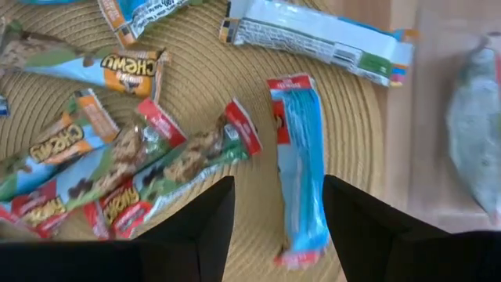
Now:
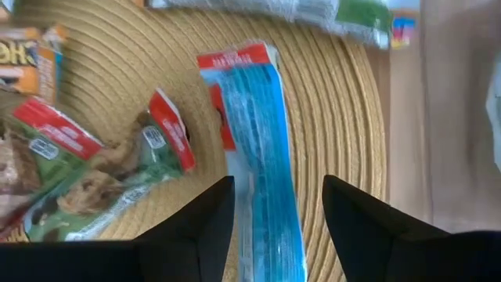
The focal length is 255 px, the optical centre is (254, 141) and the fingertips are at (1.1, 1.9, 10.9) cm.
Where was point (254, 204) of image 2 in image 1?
[302, 180]
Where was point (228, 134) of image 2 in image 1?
[285, 132]
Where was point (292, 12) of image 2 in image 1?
[330, 58]
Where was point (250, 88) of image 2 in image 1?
[302, 104]
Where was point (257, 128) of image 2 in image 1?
[306, 130]
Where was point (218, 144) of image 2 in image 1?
[271, 139]
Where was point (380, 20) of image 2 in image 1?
[385, 68]
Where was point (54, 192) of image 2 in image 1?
[159, 164]
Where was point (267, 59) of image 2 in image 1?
[310, 86]
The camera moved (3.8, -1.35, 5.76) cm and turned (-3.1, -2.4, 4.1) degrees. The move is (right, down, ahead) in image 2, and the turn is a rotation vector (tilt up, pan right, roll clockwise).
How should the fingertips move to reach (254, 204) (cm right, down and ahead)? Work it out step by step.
In image 1: (302, 180)
Lens distortion: small
Corrected for the turn = (302, 180) rotated by (3.1, 2.4, -4.1) degrees = (315, 162)
Disparity in x = 315 - 254 = 61 px
Pixels from centre = 315 - 254 = 61 px
Depth = (focal length * move right - pixels from centre * move ahead) / disparity = (255 * 3.8 - 61 * 5.76) / 61 = (969 - 351.36) / 61 = 617.64 / 61 = 10.1 cm
Right of the camera = (x - centre x) * depth / focal length = (254 - 254) * 10.1 / 255 = 0.0 cm
Down from the camera = (y - centre y) * depth / focal length = (204 - 141) * 10.1 / 255 = 2.5 cm
Offset = (right, down, depth) - fingertips = (0.0, 2.5, 10.1) - (1.1, 1.9, 10.9) = (-1.1, 0.6, -0.8) cm
Between the fingers? yes
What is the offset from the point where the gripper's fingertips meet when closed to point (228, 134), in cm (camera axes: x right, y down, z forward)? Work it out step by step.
In image 1: (285, 132)
Lens distortion: small
Corrected for the turn = (285, 132) rotated by (3.1, 2.4, -4.1) degrees = (295, 115)
Disparity in x = 295 - 228 = 67 px
Pixels from centre = 295 - 254 = 41 px
Depth = (focal length * move right - pixels from centre * move ahead) / disparity = (255 * 3.8 - 41 * 5.76) / 67 = (969 - 236.16) / 67 = 732.84 / 67 = 10.9 cm
Right of the camera = (x - centre x) * depth / focal length = (228 - 254) * 10.9 / 255 = -1.1 cm
Down from the camera = (y - centre y) * depth / focal length = (134 - 141) * 10.9 / 255 = -0.3 cm
Offset = (right, down, depth) - fingertips = (-1.1, -0.3, 10.9) - (1.1, 1.9, 10.9) = (-2.2, -2.2, 0.0) cm
Between the fingers? no
